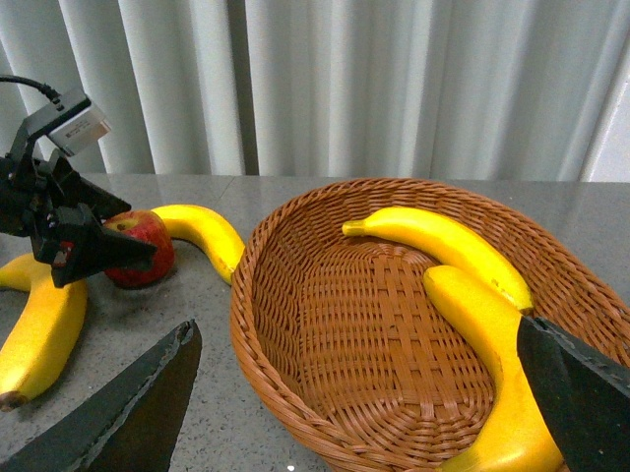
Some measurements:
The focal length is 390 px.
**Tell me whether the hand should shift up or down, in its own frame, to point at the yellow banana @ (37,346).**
down

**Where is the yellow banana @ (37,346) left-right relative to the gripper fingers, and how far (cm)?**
left: 20.0

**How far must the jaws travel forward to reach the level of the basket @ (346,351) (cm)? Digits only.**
13.4

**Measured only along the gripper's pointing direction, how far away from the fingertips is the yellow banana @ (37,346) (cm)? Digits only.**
11.9

